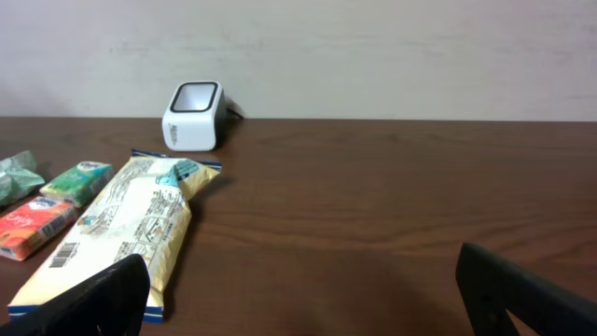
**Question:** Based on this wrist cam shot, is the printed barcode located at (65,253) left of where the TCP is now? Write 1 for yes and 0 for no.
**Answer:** 1

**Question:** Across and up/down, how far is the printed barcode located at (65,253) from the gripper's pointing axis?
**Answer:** left: 21.6cm / down: 11.9cm

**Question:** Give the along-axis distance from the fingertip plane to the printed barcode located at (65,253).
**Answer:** 14.7cm

